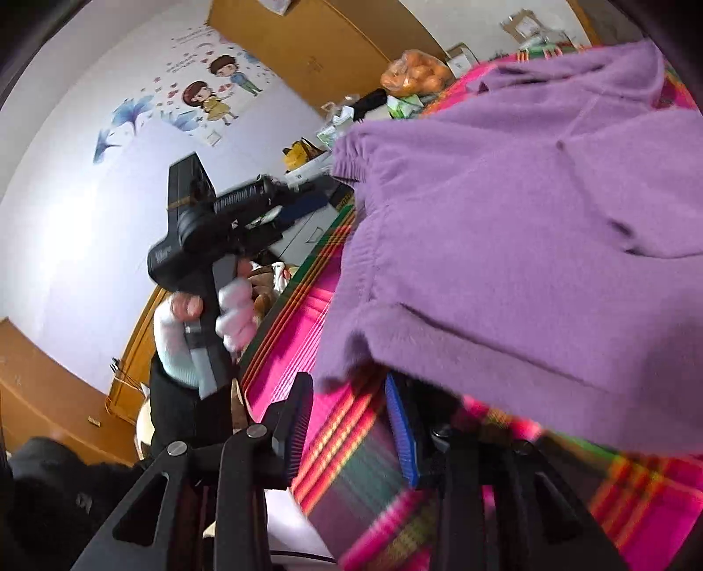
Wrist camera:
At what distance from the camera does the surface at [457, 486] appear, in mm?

54 mm.

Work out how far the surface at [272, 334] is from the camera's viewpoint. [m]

0.263 m.

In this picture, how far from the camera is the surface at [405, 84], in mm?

787 mm.

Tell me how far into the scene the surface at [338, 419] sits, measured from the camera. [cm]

14.9 cm.

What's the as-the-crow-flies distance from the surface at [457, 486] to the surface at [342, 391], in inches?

4.3 in.

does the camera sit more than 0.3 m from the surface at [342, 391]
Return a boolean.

False

